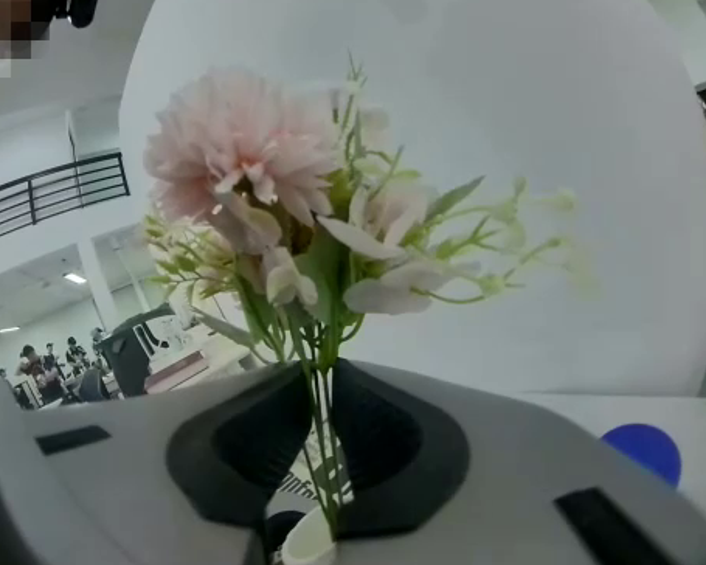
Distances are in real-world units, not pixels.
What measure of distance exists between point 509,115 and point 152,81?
151.1 centimetres

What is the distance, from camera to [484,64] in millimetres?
168

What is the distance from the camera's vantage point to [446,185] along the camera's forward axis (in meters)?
0.262

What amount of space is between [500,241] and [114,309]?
4.095 meters

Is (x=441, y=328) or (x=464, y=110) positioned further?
(x=441, y=328)

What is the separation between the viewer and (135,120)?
42.06 inches

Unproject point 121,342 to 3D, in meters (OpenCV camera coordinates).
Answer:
(-1.740, 0.544, 1.297)

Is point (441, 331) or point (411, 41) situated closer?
point (411, 41)

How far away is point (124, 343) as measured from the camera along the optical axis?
1310 millimetres

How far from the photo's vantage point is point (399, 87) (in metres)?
0.228

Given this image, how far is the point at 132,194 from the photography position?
230.9 cm

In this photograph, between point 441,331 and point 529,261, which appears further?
point 441,331

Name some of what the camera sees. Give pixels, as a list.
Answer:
- flowers [273,187]
- blue disc [641,454]

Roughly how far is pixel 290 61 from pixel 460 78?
28.5 cm

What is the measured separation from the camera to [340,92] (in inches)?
10.12

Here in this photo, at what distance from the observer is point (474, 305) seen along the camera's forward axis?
0.313 meters

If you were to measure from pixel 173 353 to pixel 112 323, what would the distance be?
2350mm

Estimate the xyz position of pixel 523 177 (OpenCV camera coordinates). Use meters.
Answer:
(0.188, -0.104, 0.210)
